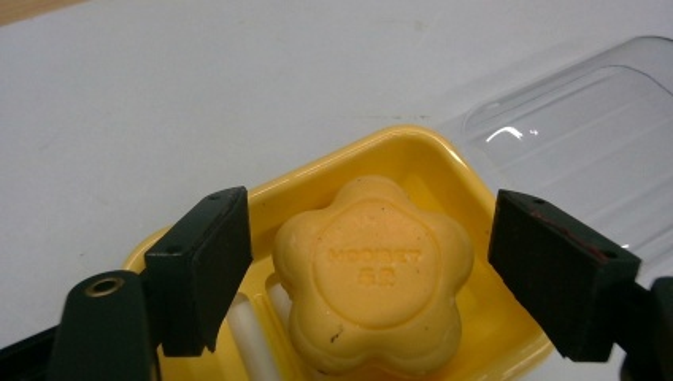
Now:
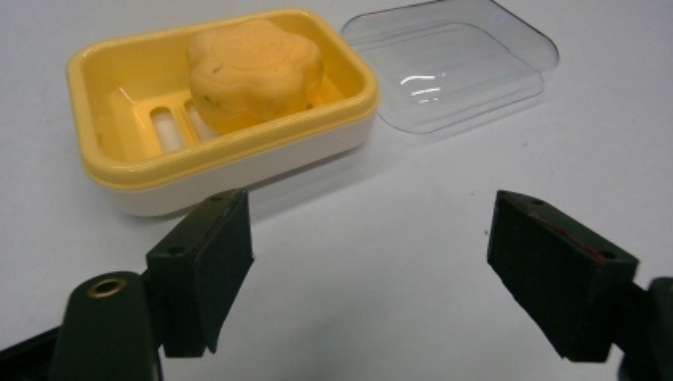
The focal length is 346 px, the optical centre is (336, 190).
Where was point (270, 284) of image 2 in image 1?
out of view
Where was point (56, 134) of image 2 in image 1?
hidden
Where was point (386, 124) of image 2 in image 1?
hidden
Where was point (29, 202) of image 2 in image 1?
out of view
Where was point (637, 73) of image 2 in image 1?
out of view
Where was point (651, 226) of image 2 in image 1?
out of view
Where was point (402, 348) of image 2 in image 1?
out of view
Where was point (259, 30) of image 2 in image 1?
[378, 217]
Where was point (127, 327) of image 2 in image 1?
on the gripper
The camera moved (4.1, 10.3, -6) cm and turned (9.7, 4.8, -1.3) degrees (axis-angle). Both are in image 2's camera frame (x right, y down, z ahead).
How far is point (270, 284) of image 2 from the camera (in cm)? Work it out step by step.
In image 1: out of view, so can't triangulate
Depth: about 13.9 cm
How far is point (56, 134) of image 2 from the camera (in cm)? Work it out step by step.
In image 1: hidden, so can't triangulate
Depth: about 17.6 cm
